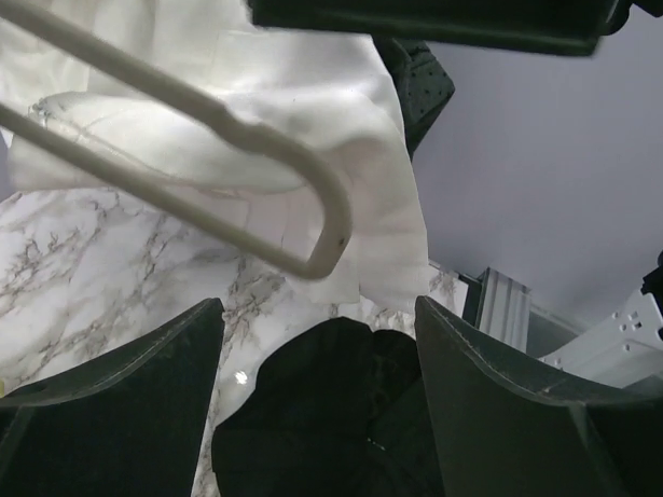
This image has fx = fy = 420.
Which one is farther, camera-wise: the spot at pixel column 423, row 341 or the spot at pixel column 439, row 147? Tell me briefly.

It's the spot at pixel column 439, row 147.

Camera distance of the spot at pixel column 357, row 429 (centimeters)? Tell me briefly.

Close to 44.4 centimetres.

Need to know the nearer one: the spot at pixel column 455, row 293 or the spot at pixel column 348, row 417. Tell me briefly.

the spot at pixel column 348, row 417

